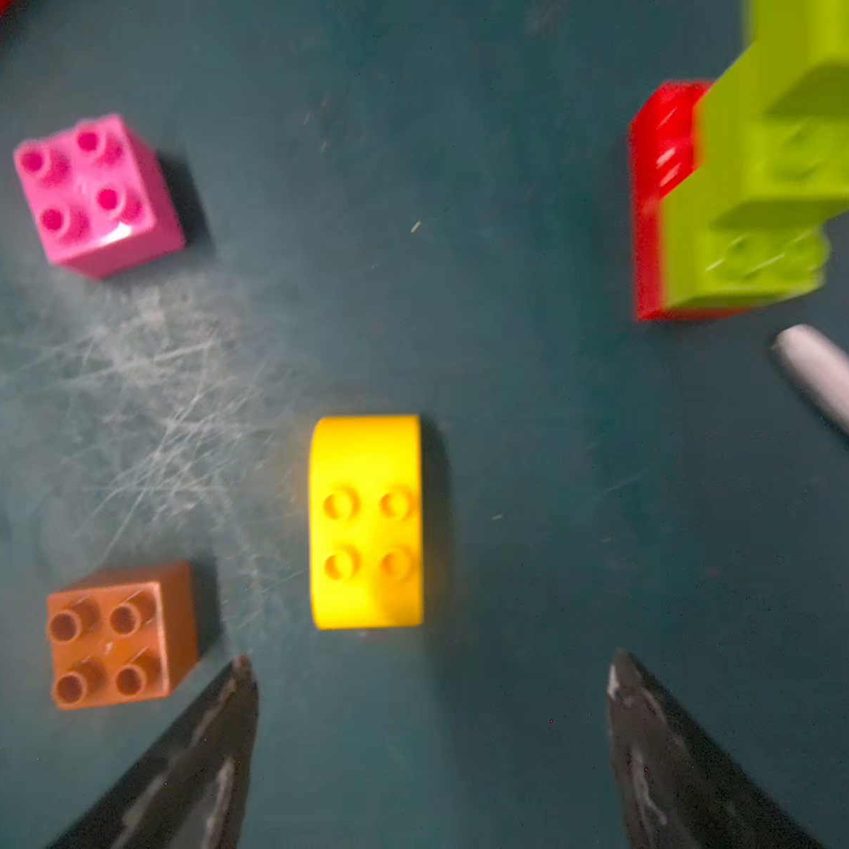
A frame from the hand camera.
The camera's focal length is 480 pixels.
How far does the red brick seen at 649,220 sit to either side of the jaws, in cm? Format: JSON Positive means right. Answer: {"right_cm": 7.3}
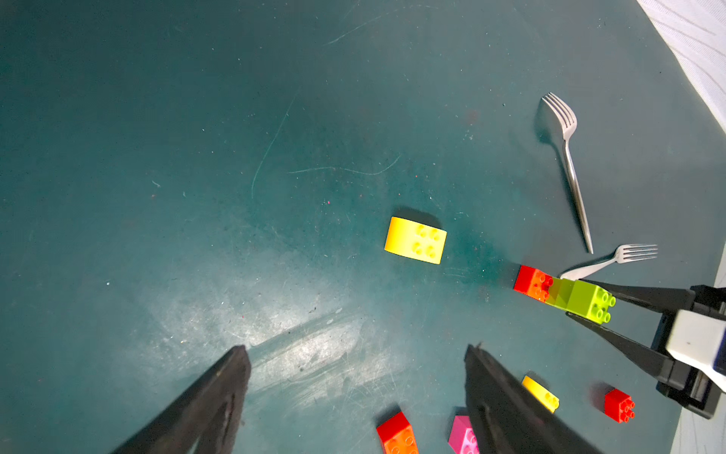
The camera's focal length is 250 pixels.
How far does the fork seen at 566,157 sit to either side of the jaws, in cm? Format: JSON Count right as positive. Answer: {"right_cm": 27.1}
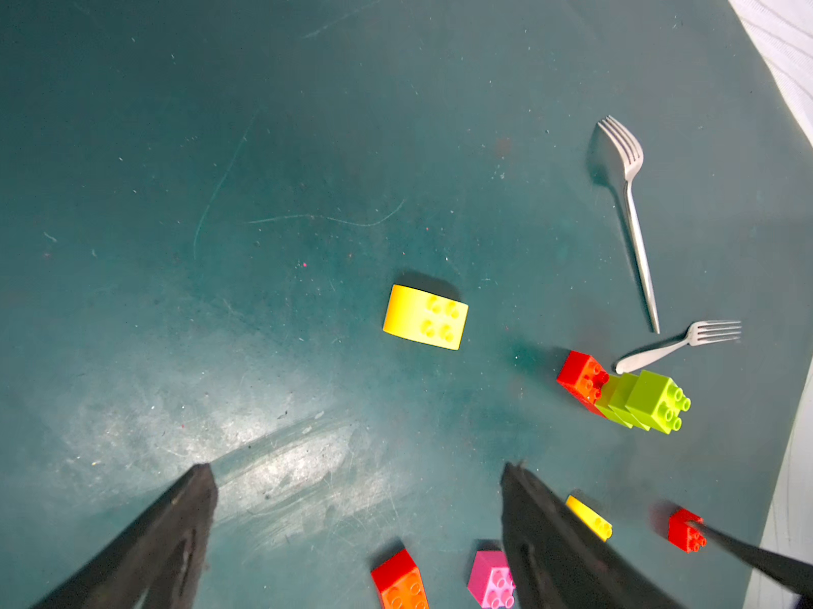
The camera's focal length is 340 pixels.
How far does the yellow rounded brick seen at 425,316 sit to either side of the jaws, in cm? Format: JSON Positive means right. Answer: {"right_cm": 4.4}
